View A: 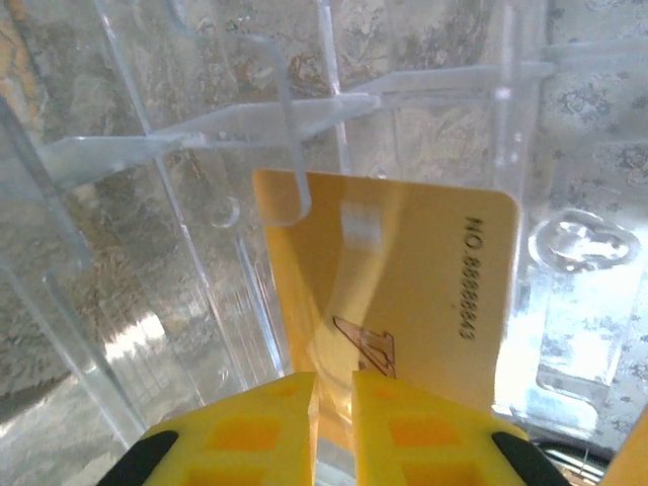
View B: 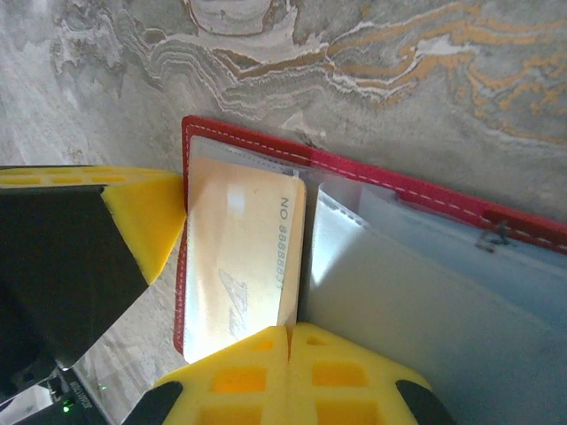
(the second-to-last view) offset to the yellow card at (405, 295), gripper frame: right: 1 centimeter / up: 3 centimeters / back: 0 centimeters
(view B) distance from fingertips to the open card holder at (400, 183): 5 centimeters
